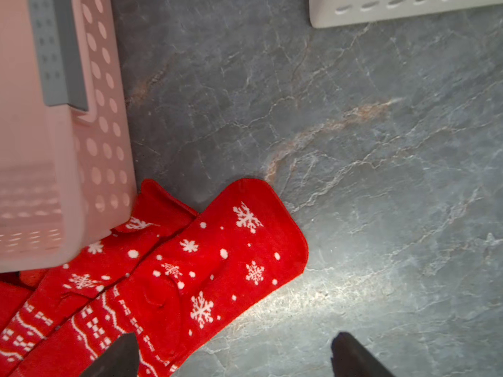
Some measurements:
Question: Determine the axial distance between the fingertips and the pink basket @ x=10, y=185. Tell me briefly.
Answer: Something like 12.1 cm.

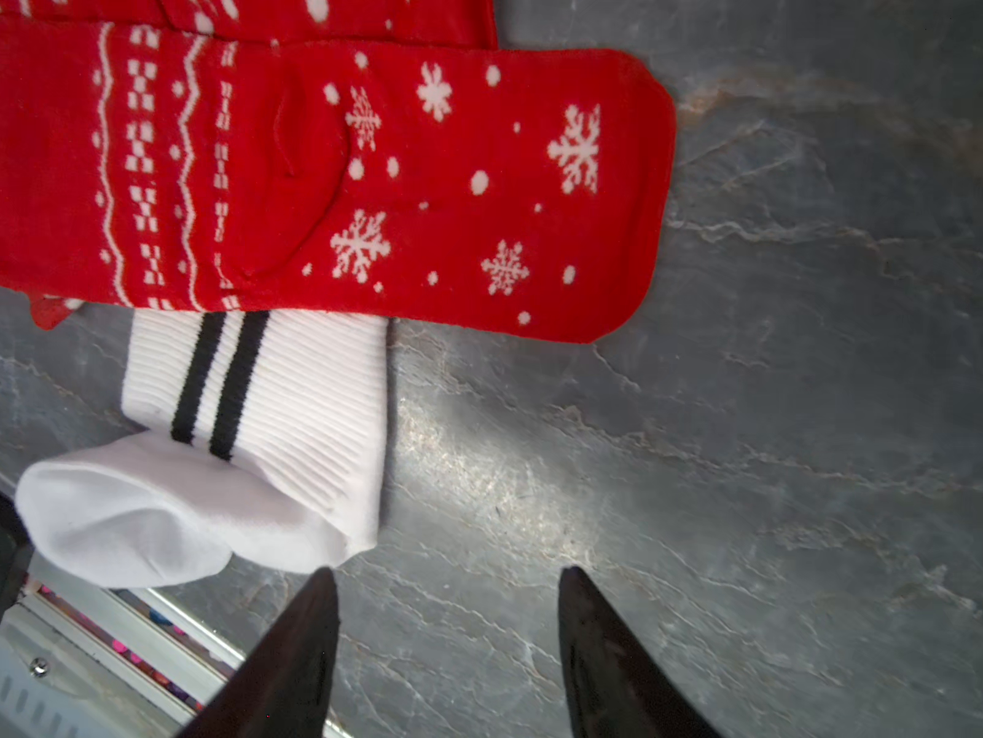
Question: Determine the axial distance between the fingertips and the red sock @ x=443, y=186. Tell me briefly.
Answer: Something like 8.1 cm.

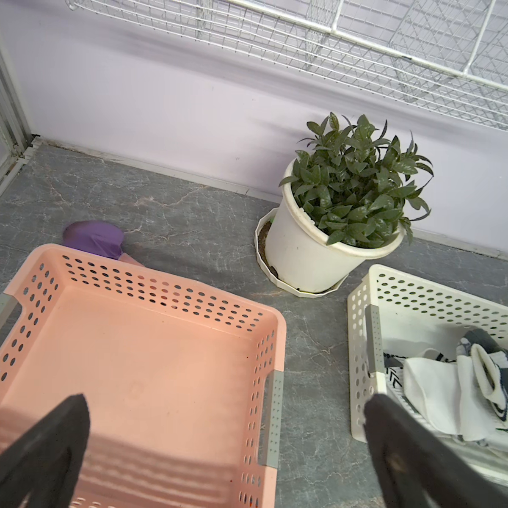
Question: Determine the axial distance between the fingertips and the pink basket @ x=170, y=352. Tell me briefly.
Answer: Something like 21.1 cm.

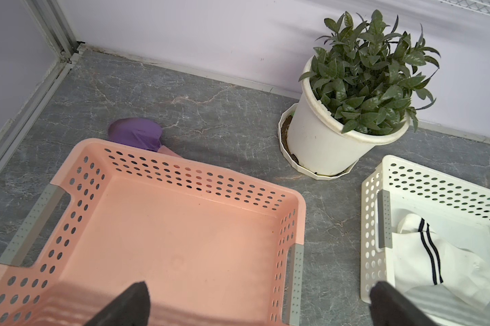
Question: Determine the axial distance between the fingertips and the pink basket @ x=183, y=225. Tell me briefly.
Answer: Something like 20.4 cm.

